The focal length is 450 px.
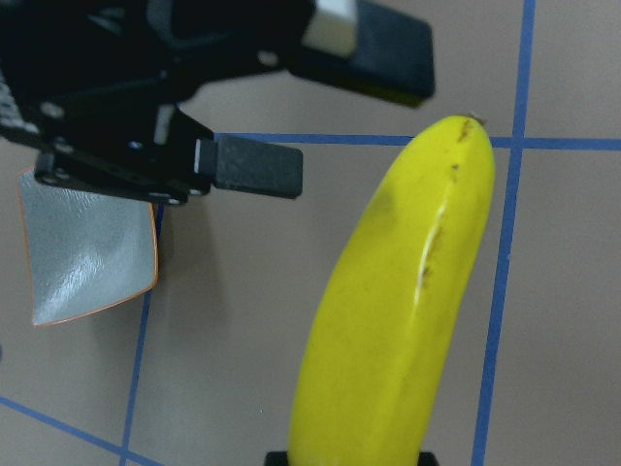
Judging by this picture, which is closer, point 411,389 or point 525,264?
point 411,389

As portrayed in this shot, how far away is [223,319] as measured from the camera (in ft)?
1.693

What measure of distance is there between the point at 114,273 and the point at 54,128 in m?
0.414

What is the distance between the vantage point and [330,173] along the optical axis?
0.477 m

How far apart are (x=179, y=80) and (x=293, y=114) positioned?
1.317ft

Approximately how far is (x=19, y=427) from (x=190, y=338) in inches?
13.06

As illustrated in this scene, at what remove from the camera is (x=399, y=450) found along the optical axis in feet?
0.384

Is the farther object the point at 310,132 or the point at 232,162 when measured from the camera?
the point at 310,132

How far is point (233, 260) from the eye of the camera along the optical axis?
20.37 inches

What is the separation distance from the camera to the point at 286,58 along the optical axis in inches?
4.19

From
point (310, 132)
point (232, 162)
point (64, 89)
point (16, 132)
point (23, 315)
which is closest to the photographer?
point (64, 89)

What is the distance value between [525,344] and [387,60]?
1.144 ft

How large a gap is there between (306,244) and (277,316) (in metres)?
0.085

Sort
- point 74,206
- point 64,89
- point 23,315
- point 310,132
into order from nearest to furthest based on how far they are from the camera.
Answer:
1. point 64,89
2. point 310,132
3. point 74,206
4. point 23,315

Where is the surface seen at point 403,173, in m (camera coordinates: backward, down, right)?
(-0.142, -0.018, 0.029)

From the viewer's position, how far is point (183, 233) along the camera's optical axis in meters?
0.551

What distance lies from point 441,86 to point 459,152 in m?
0.334

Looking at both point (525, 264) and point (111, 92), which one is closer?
point (111, 92)

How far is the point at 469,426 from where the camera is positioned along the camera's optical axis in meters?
0.400

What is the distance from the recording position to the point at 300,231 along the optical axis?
19.12 inches

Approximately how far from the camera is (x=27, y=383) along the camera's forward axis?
0.641 metres

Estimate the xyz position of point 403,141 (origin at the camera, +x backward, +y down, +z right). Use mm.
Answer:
(-448, -90, 92)

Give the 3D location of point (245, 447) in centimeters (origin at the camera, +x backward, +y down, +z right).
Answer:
(-49.0, 23.6, -7.2)
